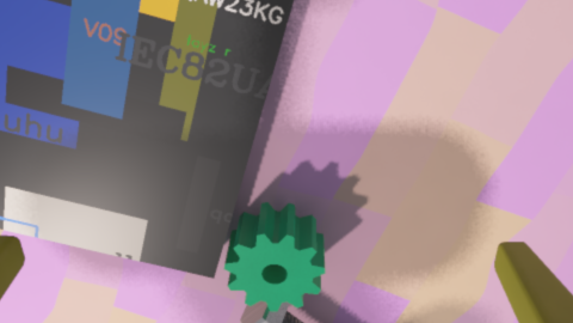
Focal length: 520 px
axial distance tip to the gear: 47 mm.
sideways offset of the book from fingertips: Left: 41 mm.
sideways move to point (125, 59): Left: 44 mm.
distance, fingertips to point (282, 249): 63 mm.
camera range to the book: 158 mm.
